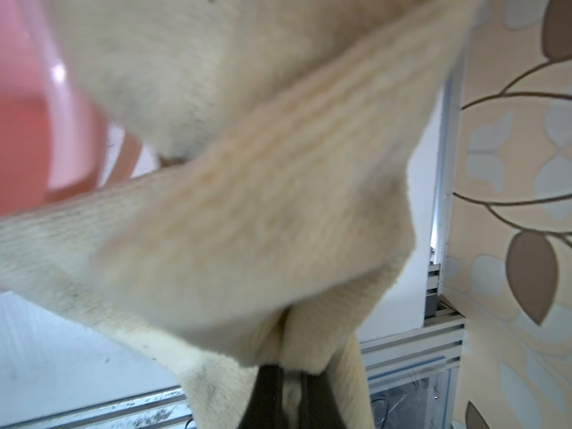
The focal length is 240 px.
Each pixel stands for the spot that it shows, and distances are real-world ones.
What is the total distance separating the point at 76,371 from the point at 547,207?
57.2cm

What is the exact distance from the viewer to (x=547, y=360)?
29.5 centimetres

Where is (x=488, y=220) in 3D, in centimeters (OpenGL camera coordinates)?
(29.7, -0.8, -34.8)

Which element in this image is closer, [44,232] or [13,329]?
[44,232]

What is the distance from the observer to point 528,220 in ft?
0.993

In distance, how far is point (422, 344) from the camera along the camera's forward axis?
0.389 metres

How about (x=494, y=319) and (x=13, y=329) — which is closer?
(x=13, y=329)

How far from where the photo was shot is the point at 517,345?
0.325 meters

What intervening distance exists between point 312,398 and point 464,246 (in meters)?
0.422

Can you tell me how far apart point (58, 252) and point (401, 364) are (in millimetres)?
457

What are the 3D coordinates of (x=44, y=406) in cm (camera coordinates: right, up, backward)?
(-26.3, -19.5, -26.8)

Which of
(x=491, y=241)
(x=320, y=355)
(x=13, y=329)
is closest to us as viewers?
(x=320, y=355)

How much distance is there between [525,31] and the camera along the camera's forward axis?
293 mm

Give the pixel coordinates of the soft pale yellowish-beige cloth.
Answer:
(240,223)

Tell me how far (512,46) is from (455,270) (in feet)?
1.008

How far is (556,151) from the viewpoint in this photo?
274 millimetres

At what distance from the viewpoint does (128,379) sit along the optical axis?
0.287 meters

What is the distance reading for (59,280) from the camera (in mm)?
87
